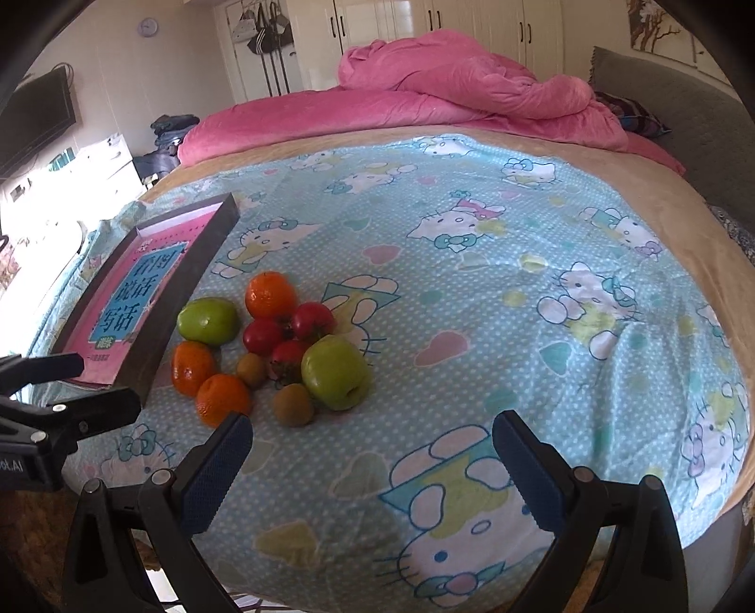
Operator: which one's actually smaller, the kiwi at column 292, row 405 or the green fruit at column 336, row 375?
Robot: the kiwi
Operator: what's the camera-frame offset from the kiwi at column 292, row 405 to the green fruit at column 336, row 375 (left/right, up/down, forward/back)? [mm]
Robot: 27 millimeters right, then 19 millimeters up, then 2 millimeters back
